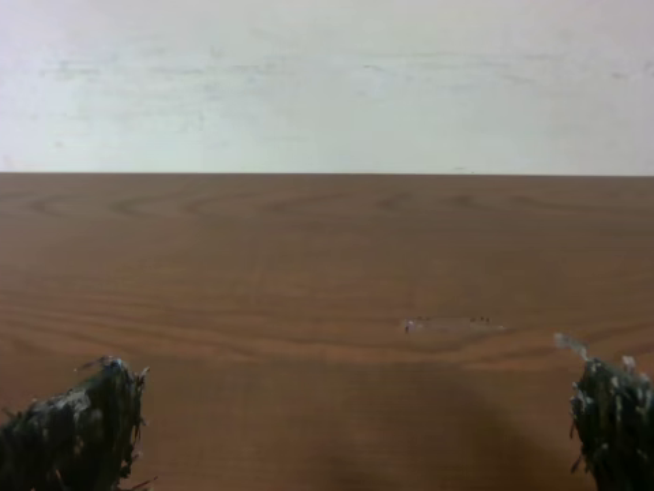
The range from the camera to point (217, 352) is 34 cm.
In this image, the depth of point (604, 60) is roughly 50 cm.
The camera is separated from point (383, 471) by 25 cm.
Along the camera's viewing axis, point (157, 255) is 46 cm out.
The distance between the lens and point (52, 22) is 55 cm.
In this image, the depth of point (124, 212) is roughly 54 cm.
Measured from the camera, point (151, 314) is 38 cm away.
